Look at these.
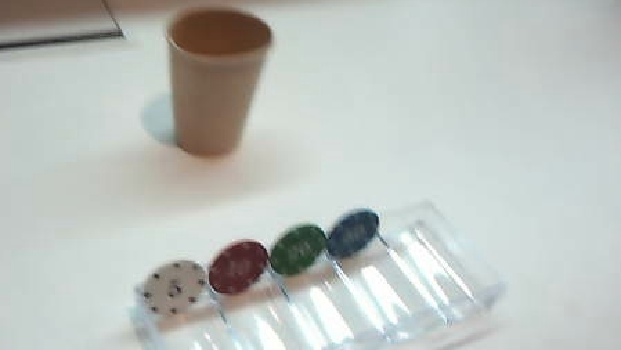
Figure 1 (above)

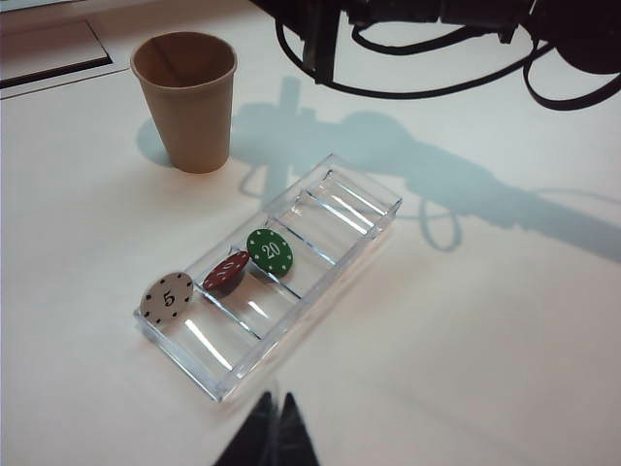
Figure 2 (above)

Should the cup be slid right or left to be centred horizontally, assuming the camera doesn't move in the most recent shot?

Right.

